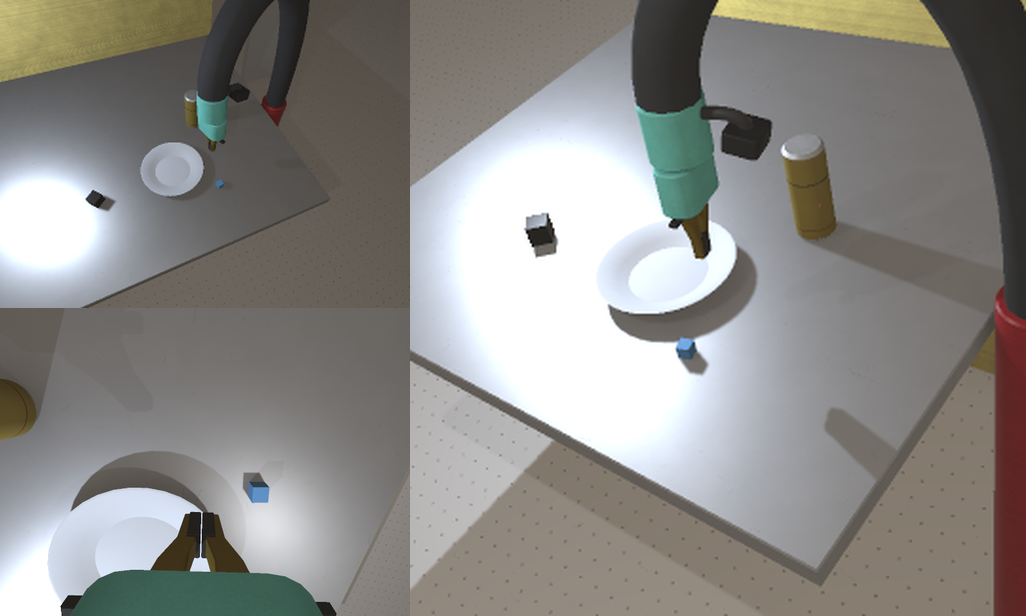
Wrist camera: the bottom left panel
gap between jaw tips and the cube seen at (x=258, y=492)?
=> It's 0.108 meters.
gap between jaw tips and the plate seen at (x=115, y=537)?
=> It's 0.151 meters.
